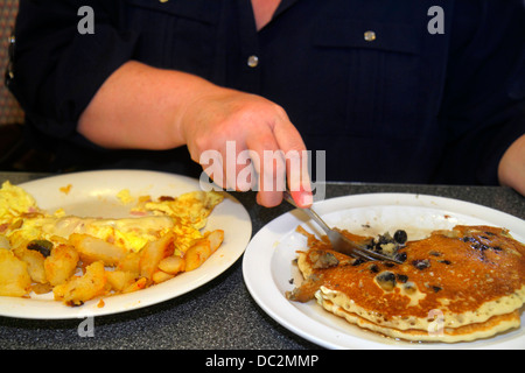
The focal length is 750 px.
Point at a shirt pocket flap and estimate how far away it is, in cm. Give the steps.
Location: (366, 35)
Edges: (316, 32), (418, 39)
Apparent span = √((418 - 316)² + (39 - 32)²) = 102 px
Physical span ≈ 11.6 cm
Depth = focal length × physical span / apparent span = 750 × 11.6 / 102 = 85.3 cm
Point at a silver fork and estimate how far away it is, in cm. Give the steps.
Location: (341, 239)
Edges: (284, 197), (400, 264)
Apparent span = √((400 - 284)² + (264 - 197)²) = 134 px
Physical span ≈ 11.3 cm
Depth = focal length × physical span / apparent span = 750 × 11.3 / 134 = 63.2 cm
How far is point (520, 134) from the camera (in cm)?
80.3
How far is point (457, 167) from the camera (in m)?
0.918
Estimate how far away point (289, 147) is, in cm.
63.6
